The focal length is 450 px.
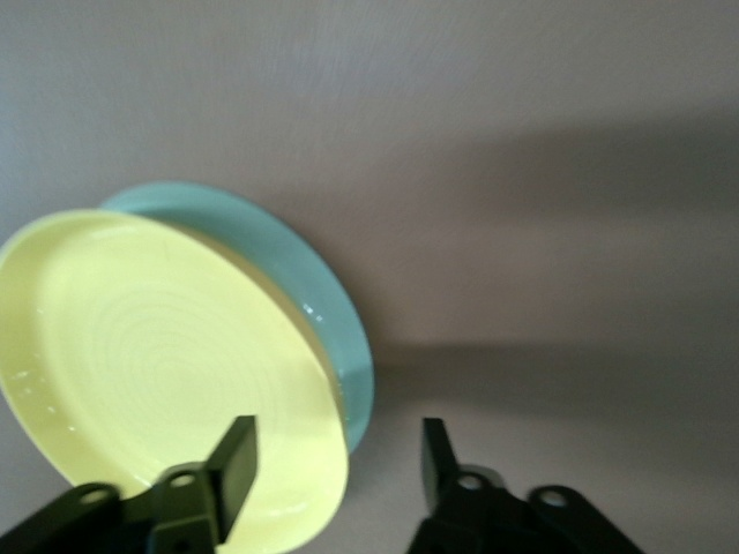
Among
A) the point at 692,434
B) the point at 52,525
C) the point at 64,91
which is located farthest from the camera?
the point at 64,91

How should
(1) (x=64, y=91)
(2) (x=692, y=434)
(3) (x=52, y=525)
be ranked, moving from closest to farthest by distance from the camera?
1. (3) (x=52, y=525)
2. (2) (x=692, y=434)
3. (1) (x=64, y=91)

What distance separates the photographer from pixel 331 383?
0.18m

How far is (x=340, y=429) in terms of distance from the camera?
0.620 ft

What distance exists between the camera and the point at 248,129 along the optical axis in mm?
186

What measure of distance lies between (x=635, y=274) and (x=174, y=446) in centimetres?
23.4

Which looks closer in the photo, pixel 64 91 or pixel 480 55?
pixel 480 55

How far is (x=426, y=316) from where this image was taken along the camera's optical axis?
0.20 metres

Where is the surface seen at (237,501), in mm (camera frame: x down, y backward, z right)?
(67, -133, -41)

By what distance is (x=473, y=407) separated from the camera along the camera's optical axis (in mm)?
205

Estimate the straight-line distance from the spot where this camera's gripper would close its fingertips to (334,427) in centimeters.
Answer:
3.1

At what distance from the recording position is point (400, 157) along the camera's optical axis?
173 mm

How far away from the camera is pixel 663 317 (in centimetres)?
16.8

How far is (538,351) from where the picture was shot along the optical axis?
186 millimetres

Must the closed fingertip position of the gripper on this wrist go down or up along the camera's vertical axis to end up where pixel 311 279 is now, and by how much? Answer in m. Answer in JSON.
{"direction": "up", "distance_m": 0.059}

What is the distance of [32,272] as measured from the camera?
209mm

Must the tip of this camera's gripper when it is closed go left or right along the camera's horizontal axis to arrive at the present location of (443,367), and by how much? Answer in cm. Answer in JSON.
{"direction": "right", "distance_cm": 4.3}

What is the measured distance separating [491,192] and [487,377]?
8.2cm

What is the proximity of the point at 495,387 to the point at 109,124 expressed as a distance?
212 millimetres

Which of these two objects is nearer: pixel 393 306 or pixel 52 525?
pixel 52 525

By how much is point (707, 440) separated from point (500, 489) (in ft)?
0.40

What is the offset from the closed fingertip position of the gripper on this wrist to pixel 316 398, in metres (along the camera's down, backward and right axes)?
(-0.008, -0.030, -0.013)

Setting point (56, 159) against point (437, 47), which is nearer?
point (437, 47)

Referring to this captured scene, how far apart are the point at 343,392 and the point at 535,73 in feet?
0.49

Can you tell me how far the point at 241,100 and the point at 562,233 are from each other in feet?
0.45

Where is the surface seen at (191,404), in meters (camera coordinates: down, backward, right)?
(0.063, -0.223, -0.091)

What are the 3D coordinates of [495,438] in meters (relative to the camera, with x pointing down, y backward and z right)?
(0.074, -0.207, 0.058)
